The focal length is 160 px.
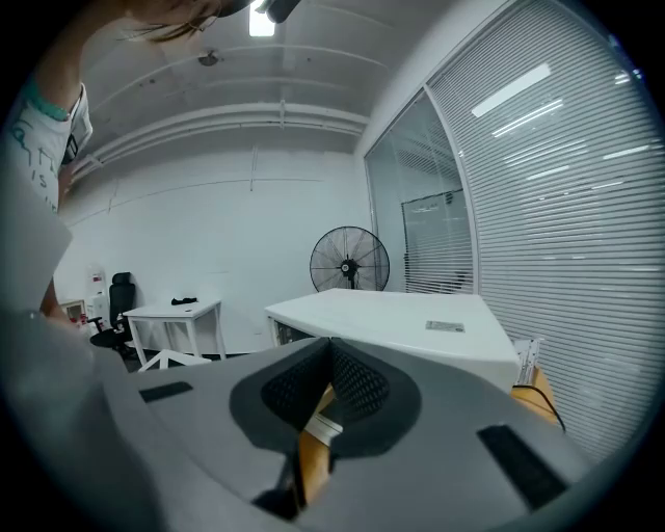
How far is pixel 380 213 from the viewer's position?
1571mm

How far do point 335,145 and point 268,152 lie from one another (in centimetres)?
89.6

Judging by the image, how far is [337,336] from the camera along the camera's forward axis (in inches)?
8.02

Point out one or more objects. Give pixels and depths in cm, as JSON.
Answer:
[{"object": "fan", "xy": [348, 260], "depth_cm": 149.5}]

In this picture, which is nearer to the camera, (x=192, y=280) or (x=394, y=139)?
(x=394, y=139)

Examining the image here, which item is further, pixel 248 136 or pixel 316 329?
pixel 248 136

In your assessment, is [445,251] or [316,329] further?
[445,251]

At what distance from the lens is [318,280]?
58.59 inches

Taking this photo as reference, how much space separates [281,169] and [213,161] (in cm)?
90.5

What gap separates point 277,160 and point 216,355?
2486 millimetres

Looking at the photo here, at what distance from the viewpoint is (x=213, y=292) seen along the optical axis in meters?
1.50

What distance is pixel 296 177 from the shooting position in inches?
69.13

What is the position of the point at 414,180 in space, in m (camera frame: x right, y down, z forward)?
(0.632, -0.642, 1.068)

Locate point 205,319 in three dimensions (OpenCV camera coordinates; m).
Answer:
(-1.442, 0.646, 1.422)

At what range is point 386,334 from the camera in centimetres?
18.3

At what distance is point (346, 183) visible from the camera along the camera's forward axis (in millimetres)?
1905

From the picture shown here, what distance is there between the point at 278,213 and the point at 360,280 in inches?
45.82

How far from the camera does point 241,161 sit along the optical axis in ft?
5.19
